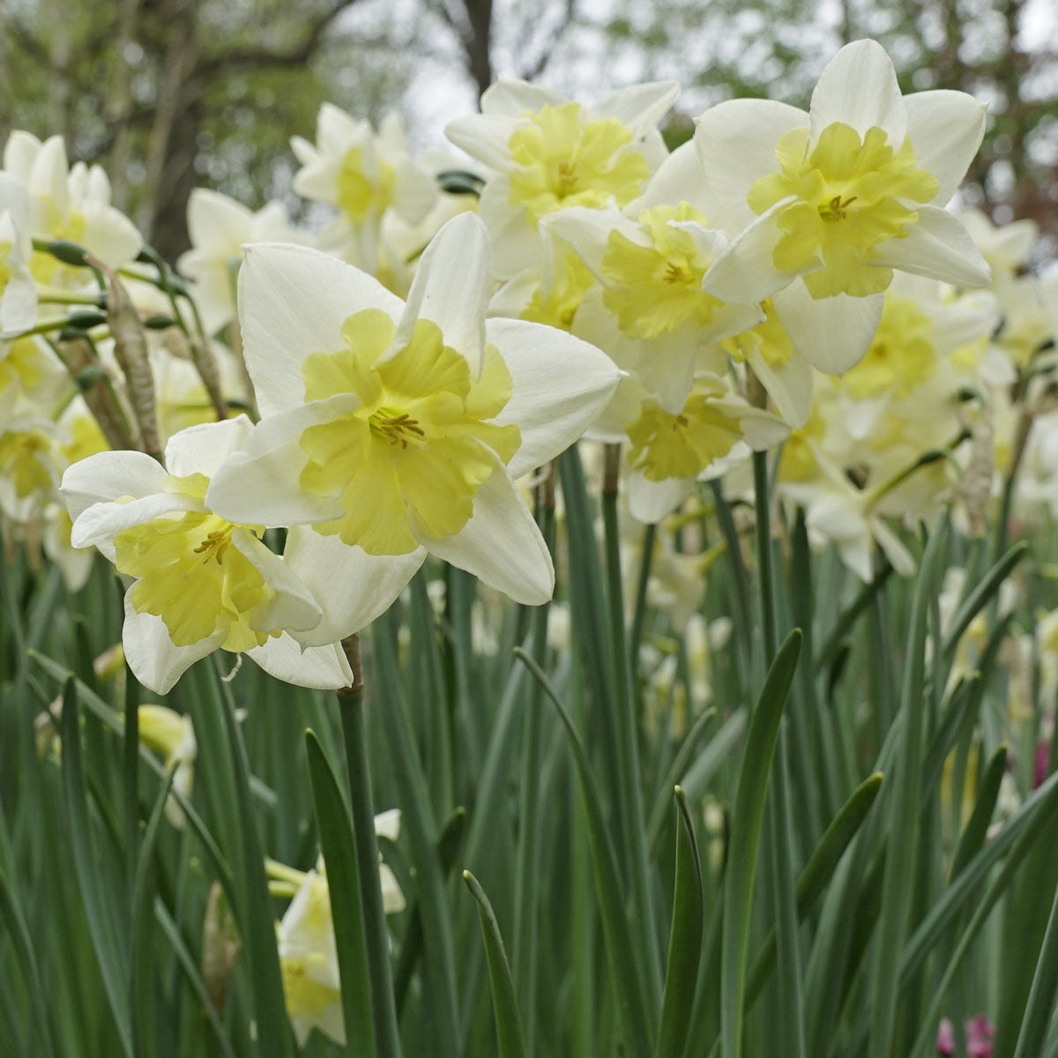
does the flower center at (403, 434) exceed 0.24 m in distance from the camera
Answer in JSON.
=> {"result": true}
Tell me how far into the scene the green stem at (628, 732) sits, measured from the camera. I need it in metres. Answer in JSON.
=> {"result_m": 0.553}
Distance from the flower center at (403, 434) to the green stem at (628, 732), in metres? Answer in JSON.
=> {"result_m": 0.194}
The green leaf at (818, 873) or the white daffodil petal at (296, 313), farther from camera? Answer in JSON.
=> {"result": "green leaf"}
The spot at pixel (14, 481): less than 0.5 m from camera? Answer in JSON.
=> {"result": false}
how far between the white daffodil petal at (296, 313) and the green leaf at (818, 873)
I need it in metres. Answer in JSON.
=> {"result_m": 0.241}
